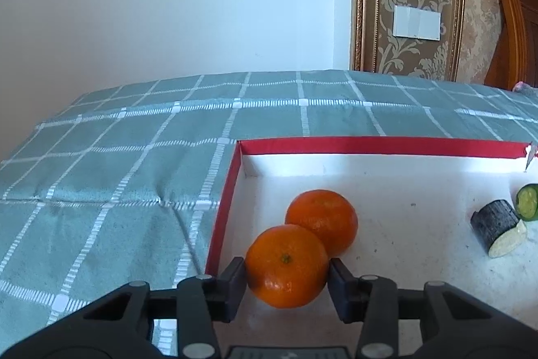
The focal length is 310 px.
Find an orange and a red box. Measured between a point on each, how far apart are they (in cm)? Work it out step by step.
Orange: pixel (286, 266), depth ≈ 13.3 cm
Red box: pixel (378, 144), depth ≈ 25.5 cm
Gap across the image ≈ 10.8 cm
Depth gap = 25.5 − 13.3 = 12.2 cm
Straight-line distance = √(gap across the image² + depth gap²) = √(10.8² + 12.2²) = 16.3 cm
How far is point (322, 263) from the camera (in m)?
0.139
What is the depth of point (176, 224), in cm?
21.7
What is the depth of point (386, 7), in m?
0.660
